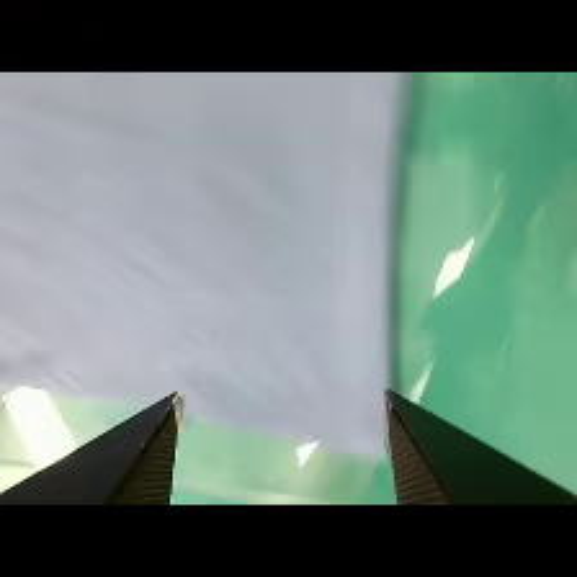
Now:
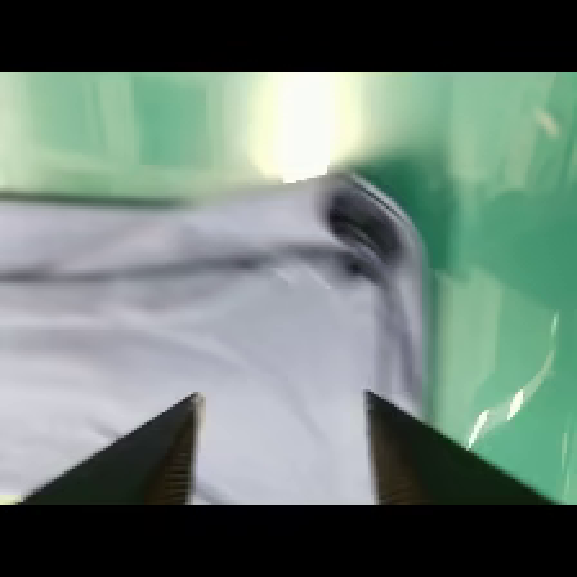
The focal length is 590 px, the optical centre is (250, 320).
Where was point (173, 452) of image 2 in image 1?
on the gripper
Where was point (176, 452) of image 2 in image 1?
on the gripper
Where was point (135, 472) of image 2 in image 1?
on the gripper
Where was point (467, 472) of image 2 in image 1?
on the gripper
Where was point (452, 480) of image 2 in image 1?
on the gripper
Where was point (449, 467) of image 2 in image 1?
on the gripper
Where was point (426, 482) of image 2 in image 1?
on the gripper
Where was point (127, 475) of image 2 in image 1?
on the gripper
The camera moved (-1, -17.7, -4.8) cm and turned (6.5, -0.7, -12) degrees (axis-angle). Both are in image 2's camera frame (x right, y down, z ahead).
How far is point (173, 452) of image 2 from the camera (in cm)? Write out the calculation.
In image 1: it moves with the camera, so can't triangulate
Depth ≈ 13.8 cm
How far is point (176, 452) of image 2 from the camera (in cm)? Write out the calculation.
In image 1: it moves with the camera, so can't triangulate
Depth ≈ 14.0 cm
